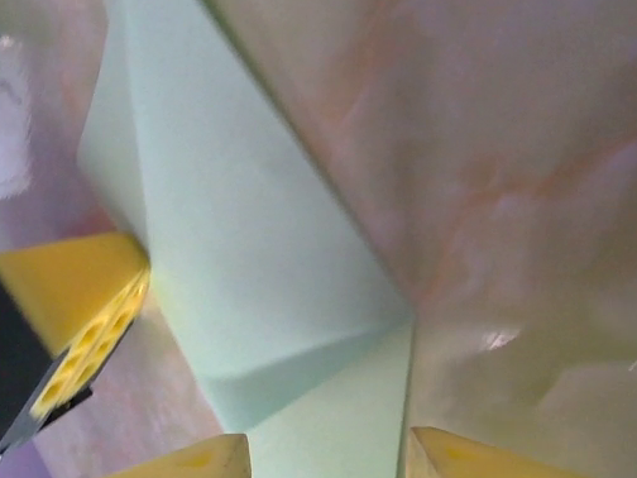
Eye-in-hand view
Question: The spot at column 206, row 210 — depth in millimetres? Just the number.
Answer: 129

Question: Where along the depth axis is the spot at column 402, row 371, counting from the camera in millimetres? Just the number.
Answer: 101

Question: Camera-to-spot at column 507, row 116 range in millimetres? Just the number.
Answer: 69

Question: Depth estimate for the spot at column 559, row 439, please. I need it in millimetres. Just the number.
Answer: 81

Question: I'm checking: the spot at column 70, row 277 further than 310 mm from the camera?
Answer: no

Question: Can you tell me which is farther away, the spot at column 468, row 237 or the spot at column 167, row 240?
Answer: spot at column 167, row 240

